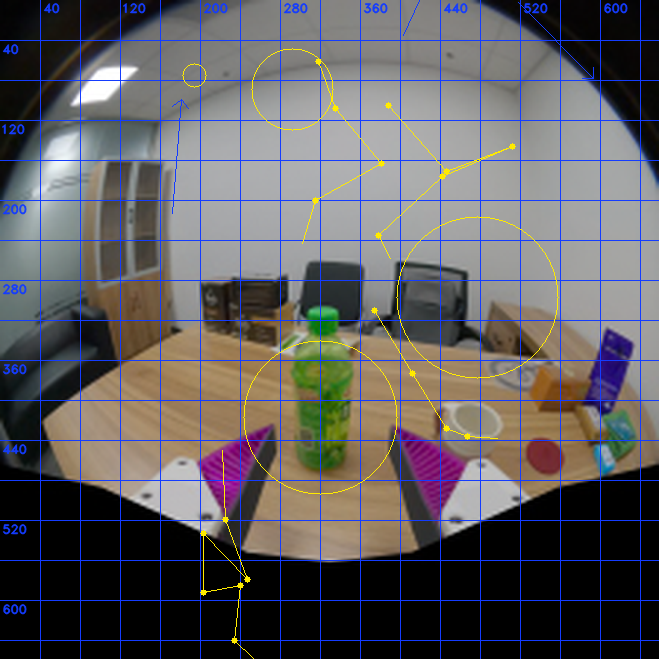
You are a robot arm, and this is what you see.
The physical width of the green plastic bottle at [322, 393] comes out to 5.6cm.
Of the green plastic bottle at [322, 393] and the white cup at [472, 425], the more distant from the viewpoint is the white cup.
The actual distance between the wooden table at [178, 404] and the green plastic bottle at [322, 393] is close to 32.5cm.
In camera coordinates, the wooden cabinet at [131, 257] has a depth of 190.1cm.
